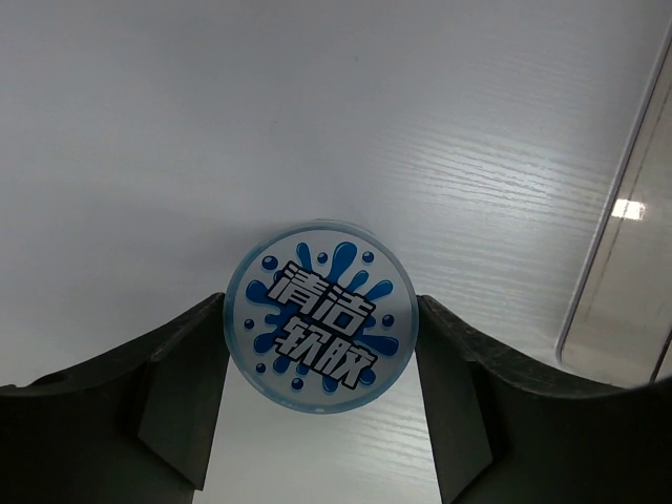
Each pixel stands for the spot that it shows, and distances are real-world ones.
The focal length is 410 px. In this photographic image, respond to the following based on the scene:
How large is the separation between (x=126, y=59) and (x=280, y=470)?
0.219m

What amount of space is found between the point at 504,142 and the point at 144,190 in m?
0.176

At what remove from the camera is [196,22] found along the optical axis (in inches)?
7.65

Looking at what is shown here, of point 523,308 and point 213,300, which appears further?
point 523,308

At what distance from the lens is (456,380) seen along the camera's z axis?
9.2 centimetres

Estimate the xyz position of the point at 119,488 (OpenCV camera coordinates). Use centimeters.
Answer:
(-4.1, 4.3, 7.6)

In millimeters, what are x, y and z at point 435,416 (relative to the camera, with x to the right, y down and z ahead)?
(27, 44, 114)

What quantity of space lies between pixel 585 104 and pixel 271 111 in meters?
0.149

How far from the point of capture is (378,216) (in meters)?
0.199

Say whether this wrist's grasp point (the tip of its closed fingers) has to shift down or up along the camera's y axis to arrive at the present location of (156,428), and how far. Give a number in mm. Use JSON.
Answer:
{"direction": "down", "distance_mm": 20}

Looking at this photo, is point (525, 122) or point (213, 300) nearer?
point (213, 300)

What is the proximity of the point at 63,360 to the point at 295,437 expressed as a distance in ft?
0.412

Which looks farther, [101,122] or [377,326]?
[101,122]

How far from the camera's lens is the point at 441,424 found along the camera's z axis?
10.7 cm

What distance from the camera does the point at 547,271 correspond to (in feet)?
0.653

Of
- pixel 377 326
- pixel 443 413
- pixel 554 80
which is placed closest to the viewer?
pixel 443 413

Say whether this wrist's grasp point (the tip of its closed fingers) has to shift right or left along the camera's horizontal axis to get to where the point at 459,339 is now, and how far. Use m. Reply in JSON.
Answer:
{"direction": "right", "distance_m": 0.035}

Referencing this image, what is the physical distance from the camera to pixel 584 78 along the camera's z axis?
19.2 centimetres

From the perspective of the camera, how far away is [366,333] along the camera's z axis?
0.442 ft

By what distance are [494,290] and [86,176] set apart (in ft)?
0.683

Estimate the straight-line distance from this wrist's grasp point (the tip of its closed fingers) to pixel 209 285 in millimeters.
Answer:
80

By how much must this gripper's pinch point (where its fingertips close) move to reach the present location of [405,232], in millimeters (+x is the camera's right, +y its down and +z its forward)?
(38, -28, 50)

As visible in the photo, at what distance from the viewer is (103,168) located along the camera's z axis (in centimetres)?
20.1

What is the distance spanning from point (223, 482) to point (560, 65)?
0.871ft

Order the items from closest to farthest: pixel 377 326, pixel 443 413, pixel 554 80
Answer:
pixel 443 413, pixel 377 326, pixel 554 80

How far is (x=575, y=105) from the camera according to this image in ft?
0.632

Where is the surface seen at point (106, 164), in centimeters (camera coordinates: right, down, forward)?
(-11.4, -4.6, 20.1)
